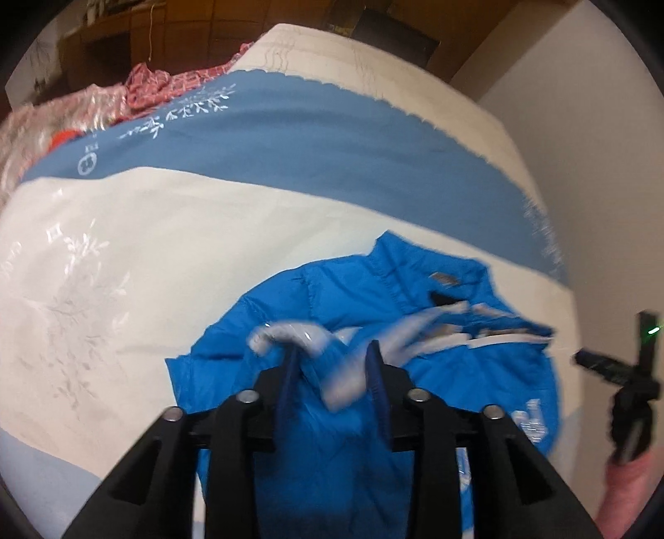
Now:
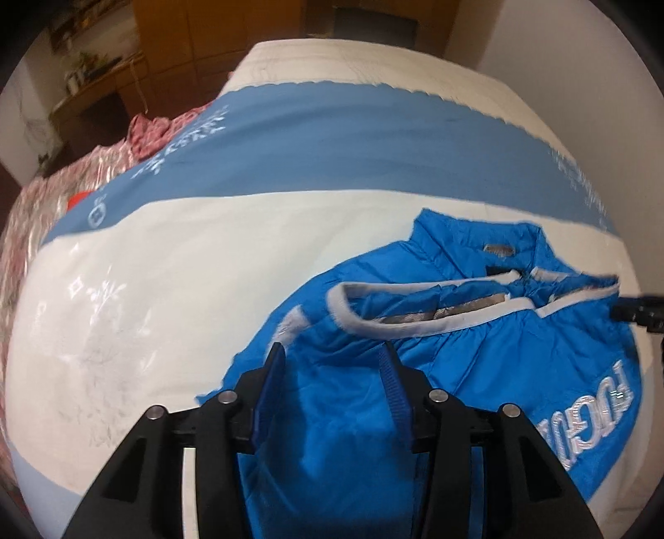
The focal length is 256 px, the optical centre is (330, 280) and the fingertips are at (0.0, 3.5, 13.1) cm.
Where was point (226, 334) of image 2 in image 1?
[198, 307]
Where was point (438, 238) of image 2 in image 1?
[394, 258]
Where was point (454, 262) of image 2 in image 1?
[402, 282]
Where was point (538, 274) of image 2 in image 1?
[480, 310]
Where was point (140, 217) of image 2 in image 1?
[130, 177]
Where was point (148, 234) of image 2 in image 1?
[136, 197]
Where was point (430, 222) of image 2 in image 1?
[390, 243]
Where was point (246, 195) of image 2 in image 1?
[235, 182]
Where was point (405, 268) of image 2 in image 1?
[359, 280]
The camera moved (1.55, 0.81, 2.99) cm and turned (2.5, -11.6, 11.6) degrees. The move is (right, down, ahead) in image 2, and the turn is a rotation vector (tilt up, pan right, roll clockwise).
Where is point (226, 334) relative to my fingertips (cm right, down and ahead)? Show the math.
Match in image 1: (198, 307)
Lens distortion: too large to triangulate
Depth by eye ≈ 17.6 cm
Right of the camera ≈ -7.7 cm
Down from the camera ≈ 4.1 cm
From the fingertips = (right, down, depth) - fingertips = (-7.7, 4.1, 17.6) - (0.0, 3.5, 13.1) = (-7.7, 0.6, 4.5) cm
Between the fingers? no
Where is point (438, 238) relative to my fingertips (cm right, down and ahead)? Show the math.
Match in image 1: (394, 258)
Lens distortion: too large to triangulate
Depth by eye ≈ 19.6 cm
Right of the camera ≈ 8.9 cm
Down from the camera ≈ -3.5 cm
From the fingertips = (right, down, depth) - fingertips = (8.9, -3.5, 19.6) - (0.0, 3.5, 13.1) = (8.9, -7.0, 6.5) cm
Between the fingers? no
